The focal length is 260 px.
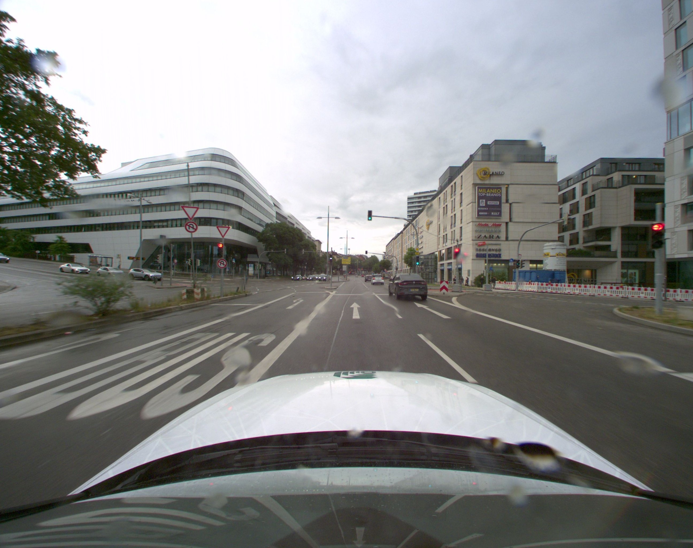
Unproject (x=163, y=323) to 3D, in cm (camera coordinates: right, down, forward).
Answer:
(-602, 161, 830)

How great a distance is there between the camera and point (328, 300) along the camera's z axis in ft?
50.5

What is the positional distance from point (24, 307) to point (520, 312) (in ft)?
72.7

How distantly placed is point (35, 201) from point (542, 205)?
6005 centimetres

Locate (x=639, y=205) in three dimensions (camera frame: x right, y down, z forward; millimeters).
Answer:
(47209, -10865, 42477)

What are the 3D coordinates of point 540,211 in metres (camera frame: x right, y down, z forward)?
(32.12, -10.22, 44.05)

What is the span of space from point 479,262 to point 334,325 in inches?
1688

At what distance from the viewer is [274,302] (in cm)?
1446

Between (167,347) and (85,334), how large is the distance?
346cm

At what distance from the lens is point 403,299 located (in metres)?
14.9

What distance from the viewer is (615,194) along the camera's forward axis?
146 ft

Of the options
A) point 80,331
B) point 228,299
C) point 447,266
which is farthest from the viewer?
point 447,266

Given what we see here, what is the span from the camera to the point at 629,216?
4283 cm

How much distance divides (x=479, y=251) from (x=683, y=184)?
72.8 feet

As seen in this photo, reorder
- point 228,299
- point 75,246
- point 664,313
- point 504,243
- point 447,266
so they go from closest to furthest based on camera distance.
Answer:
point 664,313, point 228,299, point 504,243, point 447,266, point 75,246

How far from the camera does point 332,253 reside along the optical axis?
28.1m

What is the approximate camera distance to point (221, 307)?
1228cm

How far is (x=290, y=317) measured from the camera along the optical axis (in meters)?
9.40

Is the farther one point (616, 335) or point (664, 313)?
point (664, 313)

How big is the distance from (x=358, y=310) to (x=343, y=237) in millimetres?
66262

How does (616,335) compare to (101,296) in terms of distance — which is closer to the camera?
(616,335)

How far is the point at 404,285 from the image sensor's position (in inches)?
568
